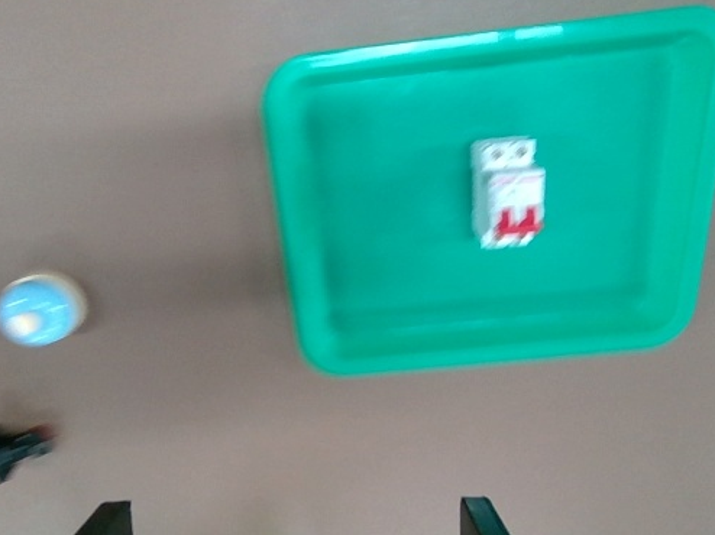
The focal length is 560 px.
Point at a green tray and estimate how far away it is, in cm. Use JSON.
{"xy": [621, 97], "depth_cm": 41.7}
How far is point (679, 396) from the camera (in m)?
0.53
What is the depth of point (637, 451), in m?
0.55
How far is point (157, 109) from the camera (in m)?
0.43
